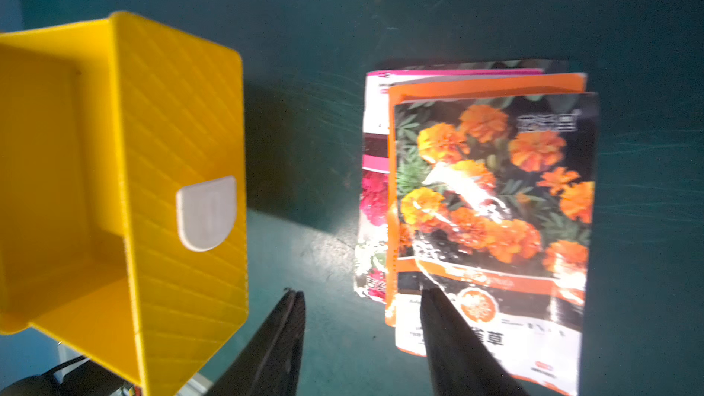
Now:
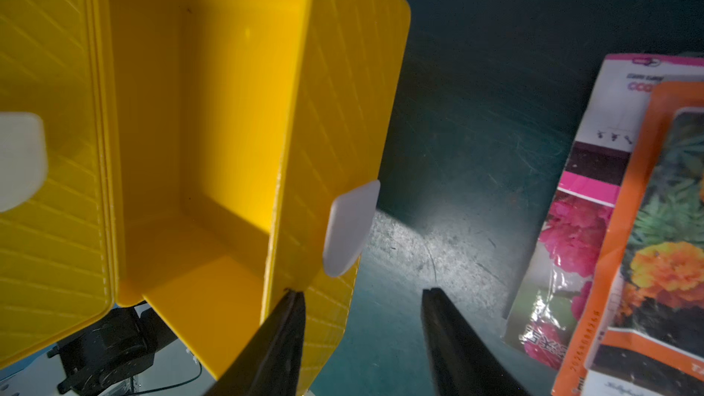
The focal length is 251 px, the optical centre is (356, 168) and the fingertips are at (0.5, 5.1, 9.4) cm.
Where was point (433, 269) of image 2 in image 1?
[311, 253]
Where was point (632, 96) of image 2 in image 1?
[383, 98]
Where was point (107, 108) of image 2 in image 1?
out of view
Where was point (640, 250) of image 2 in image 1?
[403, 199]
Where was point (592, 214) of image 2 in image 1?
[380, 181]
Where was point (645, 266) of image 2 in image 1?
[409, 209]
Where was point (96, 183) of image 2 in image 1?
out of view
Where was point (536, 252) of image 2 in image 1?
[360, 217]
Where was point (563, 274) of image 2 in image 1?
[376, 229]
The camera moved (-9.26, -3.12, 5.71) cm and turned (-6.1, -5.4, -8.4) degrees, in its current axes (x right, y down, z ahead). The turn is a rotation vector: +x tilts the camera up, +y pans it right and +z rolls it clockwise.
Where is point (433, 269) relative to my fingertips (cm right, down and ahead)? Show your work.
In image 1: (311, 253)
Lens distortion: small
With the camera's turn undone = (311, 253) rotated by (6.1, 5.4, 8.4) degrees = (326, 218)
Shift in x = 326 − 433 = -107 px
Pixels from centre = 326 − 356 = -30 px
Depth = (focal length × move right − pixels from centre × move ahead) / shift = (251 × (-9.26) − (-30) × 5.71) / (-107) = (-2324.26 − (-171.3)) / (-107) = -2152.96 / (-107) = 20.1 cm
Right of the camera ≈ 6.2 cm
Down from the camera ≈ 7.6 cm
Offset = (right, down, depth) − fingertips = (6.2, 7.6, 20.1) − (0.5, 5.1, 9.4) = (5.7, 2.5, 10.7) cm
If I closed now, would that point be between the fingertips? no
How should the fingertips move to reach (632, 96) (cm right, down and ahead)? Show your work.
In image 1: (383, 98)
Lens distortion: small
With the camera's turn undone = (383, 98) rotated by (6.1, 5.4, 8.4) degrees = (421, 74)
Shift in x = 421 − 632 = -211 px
Pixels from centre = 421 − 356 = 65 px
Depth = (focal length × move right − pixels from centre × move ahead) / shift = (251 × (-9.26) − 65 × 5.71) / (-211) = (-2324.26 − 371.15) / (-211) = -2695.41 / (-211) = 12.8 cm
Right of the camera ≈ 14.2 cm
Down from the camera ≈ -3.4 cm
Offset = (right, down, depth) − fingertips = (14.2, -3.4, 12.8) − (0.5, 5.1, 9.4) = (13.7, -8.5, 3.4) cm
If I closed now, would that point be between the fingertips? no
